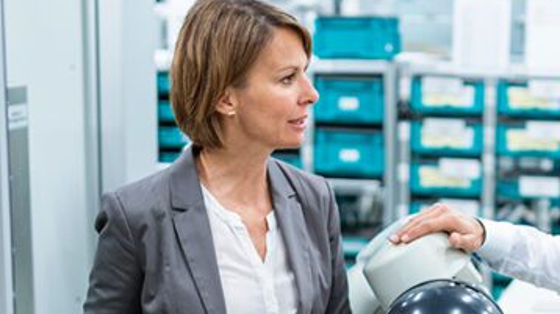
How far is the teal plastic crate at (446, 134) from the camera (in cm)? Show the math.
Edge pixels: (409, 137), (483, 137)
True span ≈ 38.8 cm
Span in pixels = 483 − 409 = 74 px
Focal length ≈ 1310 px
Depth = focal length × true span / span in pixels = 1310 × 38.8 / 74 = 686.9 cm
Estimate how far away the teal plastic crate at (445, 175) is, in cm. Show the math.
Edge pixels: (408, 178), (483, 178)
True span ≈ 39.3 cm
Span in pixels = 483 − 408 = 75 px
Depth = focal length × true span / span in pixels = 1310 × 39.3 / 75 = 686.4 cm
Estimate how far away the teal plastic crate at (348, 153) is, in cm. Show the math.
Edge pixels: (313, 153), (385, 153)
True span ≈ 38.0 cm
Span in pixels = 385 − 313 = 72 px
Depth = focal length × true span / span in pixels = 1310 × 38.0 / 72 = 691.4 cm
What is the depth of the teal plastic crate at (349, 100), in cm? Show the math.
Edge pixels: (314, 106), (384, 106)
True span ≈ 36.5 cm
Span in pixels = 384 − 314 = 70 px
Depth = focal length × true span / span in pixels = 1310 × 36.5 / 70 = 683.1 cm
